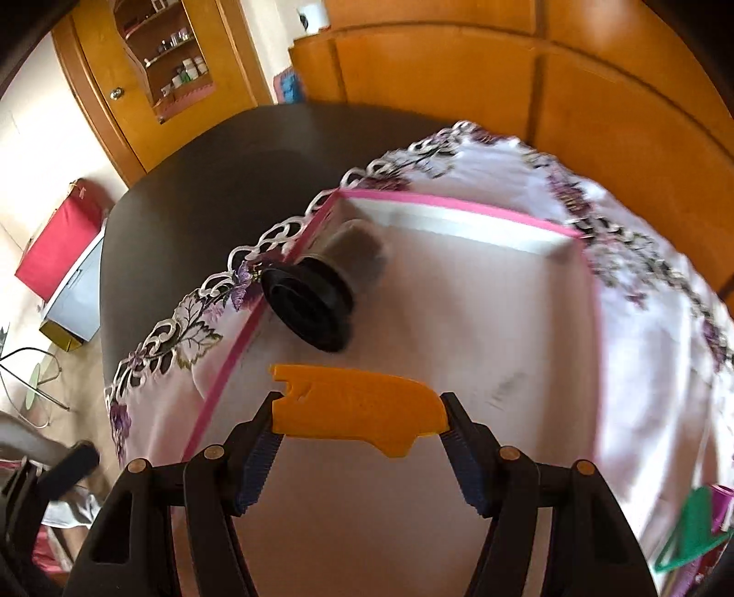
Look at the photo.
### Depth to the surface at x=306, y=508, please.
From the lens, the surface at x=306, y=508 is about 0.121 m away.

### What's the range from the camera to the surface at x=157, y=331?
From the viewpoint of this photo, the surface at x=157, y=331 is 0.206 m away.

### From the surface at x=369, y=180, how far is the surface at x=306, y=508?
The 3D distance between the surface at x=369, y=180 and the surface at x=306, y=508 comes to 0.270 m.

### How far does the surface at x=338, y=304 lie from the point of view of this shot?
The surface at x=338, y=304 has a depth from the camera of 0.134 m.

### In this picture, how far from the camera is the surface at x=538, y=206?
In camera coordinates, the surface at x=538, y=206 has a depth of 0.203 m.

